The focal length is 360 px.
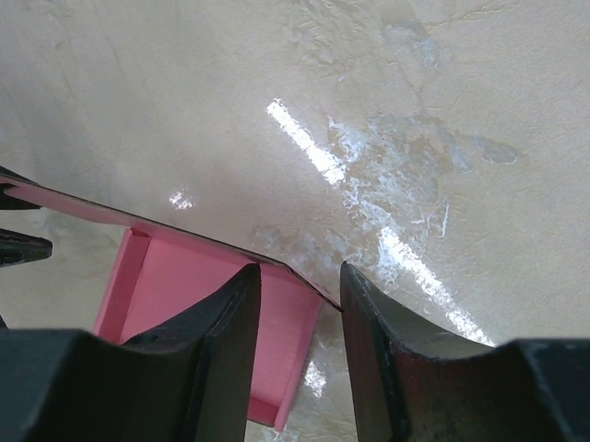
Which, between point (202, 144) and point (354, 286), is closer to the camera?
point (354, 286)

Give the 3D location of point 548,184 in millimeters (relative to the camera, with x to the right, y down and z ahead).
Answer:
(144, -25, 211)

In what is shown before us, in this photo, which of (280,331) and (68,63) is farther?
(68,63)

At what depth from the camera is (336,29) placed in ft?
0.801

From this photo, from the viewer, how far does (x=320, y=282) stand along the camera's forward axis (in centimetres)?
22.5

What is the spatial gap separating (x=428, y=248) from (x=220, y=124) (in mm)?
159

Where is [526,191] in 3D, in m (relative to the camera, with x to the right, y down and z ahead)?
(0.132, -0.021, 0.212)

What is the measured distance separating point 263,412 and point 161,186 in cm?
16.1

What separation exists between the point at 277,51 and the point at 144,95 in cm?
10.2

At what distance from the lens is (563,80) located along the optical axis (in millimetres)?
216

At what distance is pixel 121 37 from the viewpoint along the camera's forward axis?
27.2 centimetres

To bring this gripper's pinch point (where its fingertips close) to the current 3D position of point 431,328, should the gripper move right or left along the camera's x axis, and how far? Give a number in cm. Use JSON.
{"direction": "right", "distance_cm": 3.0}

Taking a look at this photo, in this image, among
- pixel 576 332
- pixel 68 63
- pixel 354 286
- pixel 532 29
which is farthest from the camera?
pixel 68 63

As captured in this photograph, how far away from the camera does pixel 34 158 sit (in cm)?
27.1

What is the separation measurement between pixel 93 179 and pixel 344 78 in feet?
0.627

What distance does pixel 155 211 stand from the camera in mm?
250

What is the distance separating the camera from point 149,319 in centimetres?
23.9

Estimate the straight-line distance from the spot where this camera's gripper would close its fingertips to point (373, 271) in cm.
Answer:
8.5

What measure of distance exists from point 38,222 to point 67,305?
0.219ft

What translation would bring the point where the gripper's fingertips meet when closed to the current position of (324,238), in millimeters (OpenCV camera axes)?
(15, -10, 79)

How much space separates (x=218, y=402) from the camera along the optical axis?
0.243 ft

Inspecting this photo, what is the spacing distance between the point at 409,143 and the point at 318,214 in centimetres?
7.2

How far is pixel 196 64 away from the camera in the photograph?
0.258 m

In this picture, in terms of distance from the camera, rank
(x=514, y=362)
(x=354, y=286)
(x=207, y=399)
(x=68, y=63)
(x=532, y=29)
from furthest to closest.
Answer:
(x=68, y=63), (x=532, y=29), (x=354, y=286), (x=207, y=399), (x=514, y=362)

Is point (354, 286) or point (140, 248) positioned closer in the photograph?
point (354, 286)

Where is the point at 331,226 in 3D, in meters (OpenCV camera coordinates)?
(0.018, 0.000, 0.228)

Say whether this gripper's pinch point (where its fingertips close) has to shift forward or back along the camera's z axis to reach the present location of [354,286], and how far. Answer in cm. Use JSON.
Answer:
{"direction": "back", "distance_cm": 3.8}
